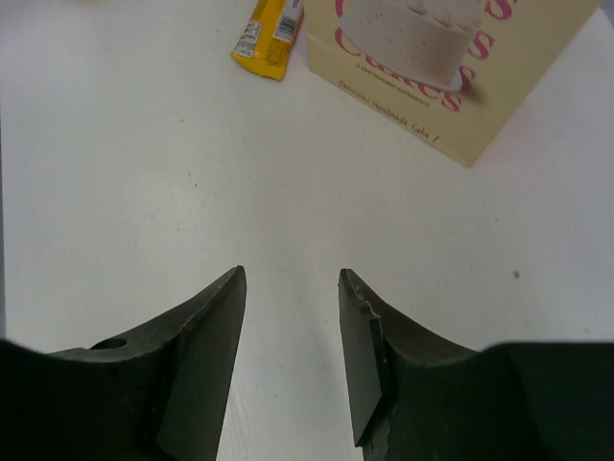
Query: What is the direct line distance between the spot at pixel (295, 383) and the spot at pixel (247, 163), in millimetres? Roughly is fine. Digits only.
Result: 221
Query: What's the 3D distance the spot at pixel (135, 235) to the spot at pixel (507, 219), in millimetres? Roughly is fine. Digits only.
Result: 367
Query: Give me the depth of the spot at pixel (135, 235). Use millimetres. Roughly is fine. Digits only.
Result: 376
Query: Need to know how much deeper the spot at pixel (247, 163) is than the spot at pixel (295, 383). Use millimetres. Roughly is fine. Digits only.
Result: 65
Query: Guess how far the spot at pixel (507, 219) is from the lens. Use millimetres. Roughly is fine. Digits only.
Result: 362
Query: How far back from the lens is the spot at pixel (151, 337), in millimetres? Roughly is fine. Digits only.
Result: 79
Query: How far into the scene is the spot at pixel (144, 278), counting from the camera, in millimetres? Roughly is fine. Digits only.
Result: 363
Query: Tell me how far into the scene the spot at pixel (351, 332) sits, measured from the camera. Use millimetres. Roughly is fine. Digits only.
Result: 112
